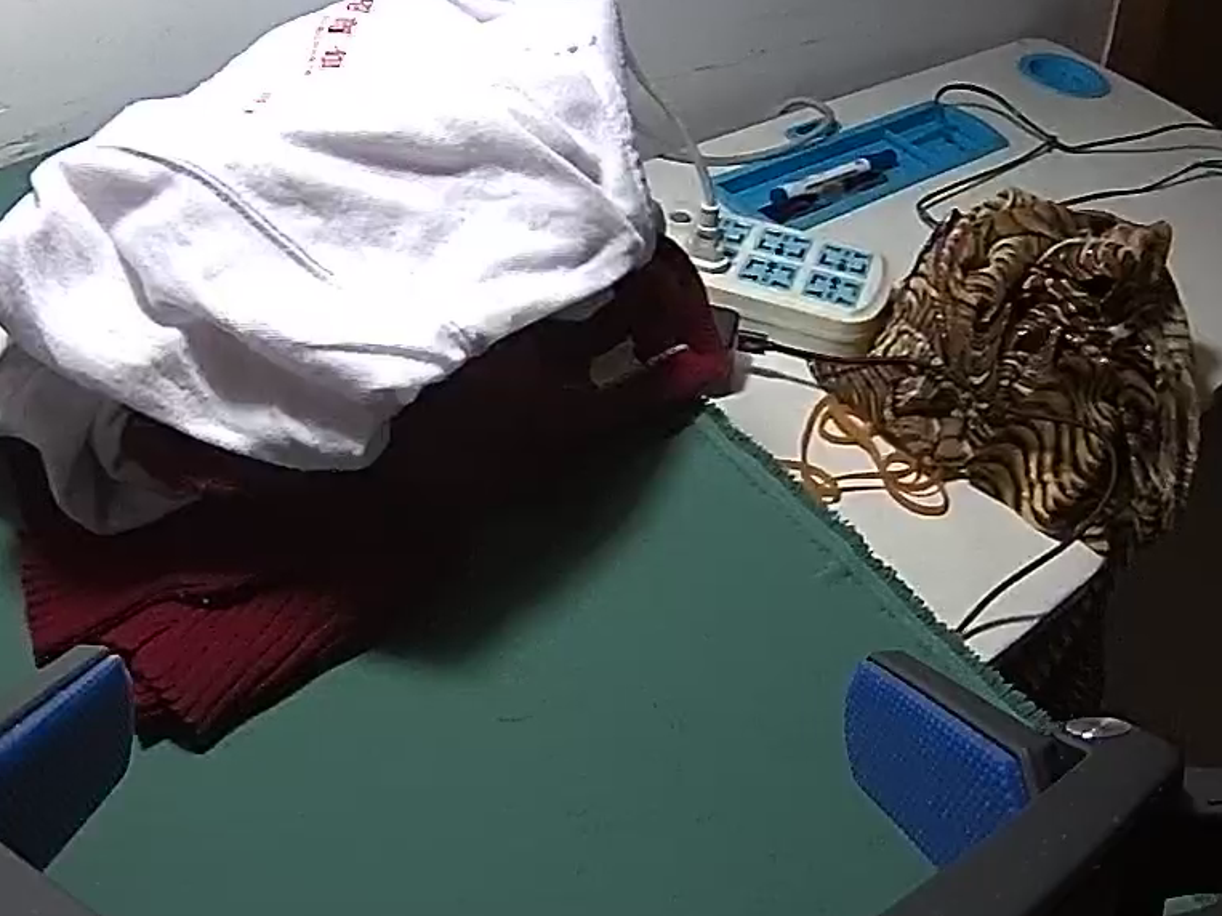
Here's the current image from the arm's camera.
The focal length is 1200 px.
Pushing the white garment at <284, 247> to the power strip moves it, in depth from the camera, farther
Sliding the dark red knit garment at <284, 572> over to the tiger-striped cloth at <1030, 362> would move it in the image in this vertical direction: up.
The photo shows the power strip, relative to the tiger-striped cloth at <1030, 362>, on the left.
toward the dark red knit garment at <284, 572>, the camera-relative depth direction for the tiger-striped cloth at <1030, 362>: closer
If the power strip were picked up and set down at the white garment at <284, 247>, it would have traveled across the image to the left.
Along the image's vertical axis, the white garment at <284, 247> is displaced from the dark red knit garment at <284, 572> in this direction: up.
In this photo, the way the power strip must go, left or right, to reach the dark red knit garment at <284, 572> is left.
